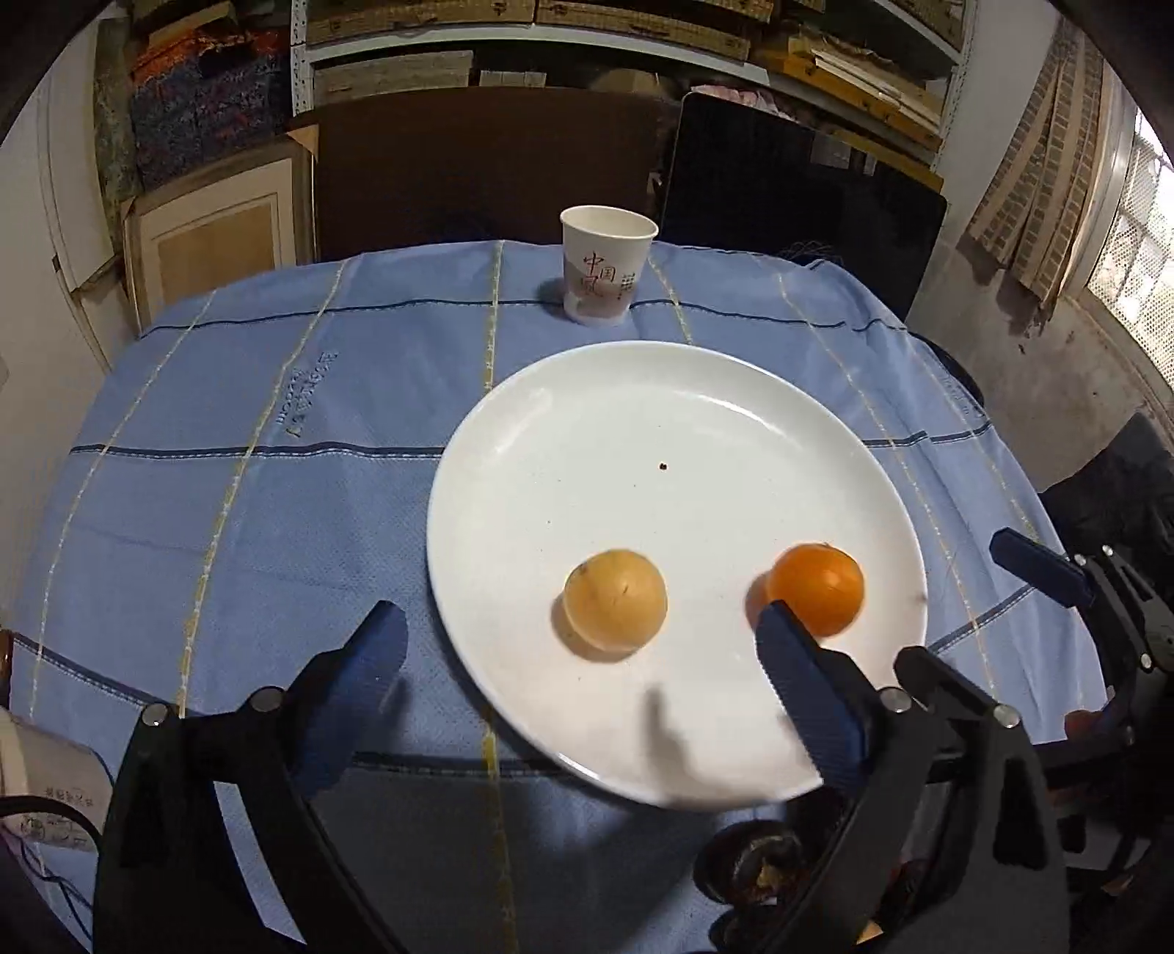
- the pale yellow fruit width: 3.9 centimeters.
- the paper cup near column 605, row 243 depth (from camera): 27.7 centimeters.
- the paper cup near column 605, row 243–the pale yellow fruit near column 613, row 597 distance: 23.6 centimeters.
